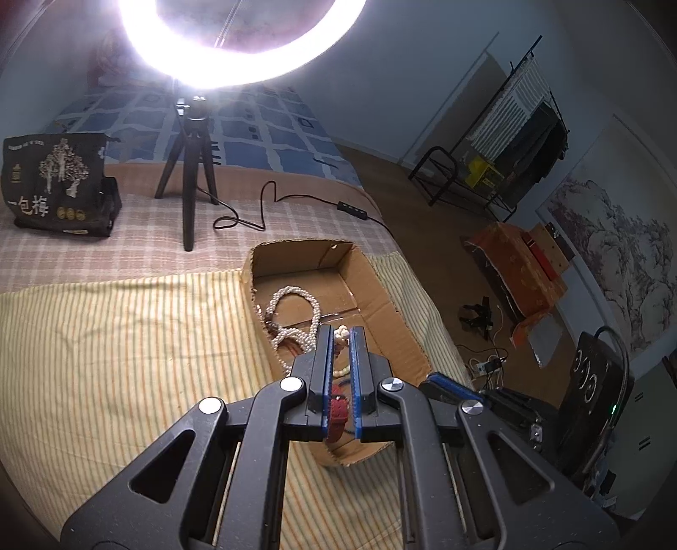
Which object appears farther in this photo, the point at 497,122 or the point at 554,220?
the point at 554,220

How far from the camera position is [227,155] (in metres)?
0.523

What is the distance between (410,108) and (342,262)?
5.942ft

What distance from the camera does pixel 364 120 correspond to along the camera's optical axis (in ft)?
5.473

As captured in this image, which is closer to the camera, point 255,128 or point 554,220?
point 255,128

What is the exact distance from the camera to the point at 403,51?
124.1 cm

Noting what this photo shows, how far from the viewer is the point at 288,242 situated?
1.064ft

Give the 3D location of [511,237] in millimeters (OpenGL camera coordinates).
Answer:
(1125, 191, -1431)

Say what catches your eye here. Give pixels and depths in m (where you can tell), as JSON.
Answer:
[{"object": "white pearl necklace", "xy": [295, 313]}, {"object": "cream bead strand", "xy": [340, 372]}, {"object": "cardboard box", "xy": [397, 334], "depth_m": 0.339}]

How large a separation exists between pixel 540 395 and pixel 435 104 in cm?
219.1

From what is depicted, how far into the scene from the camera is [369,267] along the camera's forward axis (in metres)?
0.371

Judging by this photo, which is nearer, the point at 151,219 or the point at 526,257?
the point at 151,219

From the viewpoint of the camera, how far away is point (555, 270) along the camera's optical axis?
1378 mm

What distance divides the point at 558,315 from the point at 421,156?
2.261 metres

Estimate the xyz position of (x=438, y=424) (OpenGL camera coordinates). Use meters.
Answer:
(0.029, -0.046, -0.062)

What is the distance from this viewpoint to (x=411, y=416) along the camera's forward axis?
6.3 cm

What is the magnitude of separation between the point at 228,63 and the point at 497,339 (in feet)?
4.929

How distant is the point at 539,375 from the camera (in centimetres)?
119.0
